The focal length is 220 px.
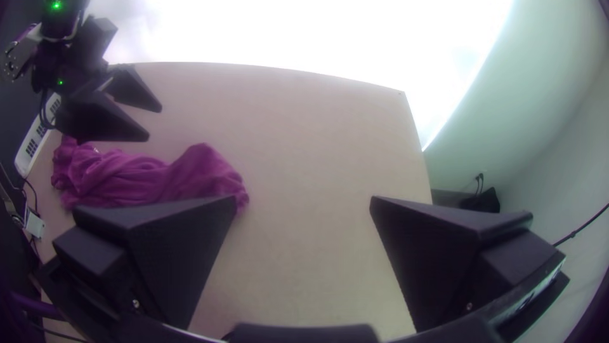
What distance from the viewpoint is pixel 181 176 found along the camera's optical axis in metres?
0.306

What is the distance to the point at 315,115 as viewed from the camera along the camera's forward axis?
0.487 meters

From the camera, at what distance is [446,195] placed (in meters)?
1.282

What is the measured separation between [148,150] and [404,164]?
1.813 ft

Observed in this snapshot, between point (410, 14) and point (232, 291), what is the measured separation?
783mm

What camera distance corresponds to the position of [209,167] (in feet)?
1.026

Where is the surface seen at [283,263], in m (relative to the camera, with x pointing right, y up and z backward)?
(-0.032, -0.177, -0.294)

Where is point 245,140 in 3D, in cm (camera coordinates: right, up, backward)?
(-12.0, 1.1, -42.7)

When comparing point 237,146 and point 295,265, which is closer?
point 295,265

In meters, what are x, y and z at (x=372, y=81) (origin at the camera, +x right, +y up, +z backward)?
(0.238, 0.227, -0.728)

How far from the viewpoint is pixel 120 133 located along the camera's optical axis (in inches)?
9.21

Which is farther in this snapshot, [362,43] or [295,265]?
[362,43]

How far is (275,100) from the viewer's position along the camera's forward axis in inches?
19.90

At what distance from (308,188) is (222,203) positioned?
0.958ft

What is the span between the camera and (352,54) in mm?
660

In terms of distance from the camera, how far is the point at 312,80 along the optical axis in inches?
22.31

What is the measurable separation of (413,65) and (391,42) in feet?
0.394

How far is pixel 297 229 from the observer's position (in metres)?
0.329

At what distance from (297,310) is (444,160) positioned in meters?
1.077

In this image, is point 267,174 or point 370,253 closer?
point 370,253

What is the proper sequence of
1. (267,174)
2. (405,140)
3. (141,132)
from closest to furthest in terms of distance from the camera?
(141,132) < (267,174) < (405,140)

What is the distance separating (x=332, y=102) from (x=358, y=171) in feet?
0.641

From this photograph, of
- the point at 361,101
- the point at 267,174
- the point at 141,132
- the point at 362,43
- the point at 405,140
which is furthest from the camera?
the point at 362,43
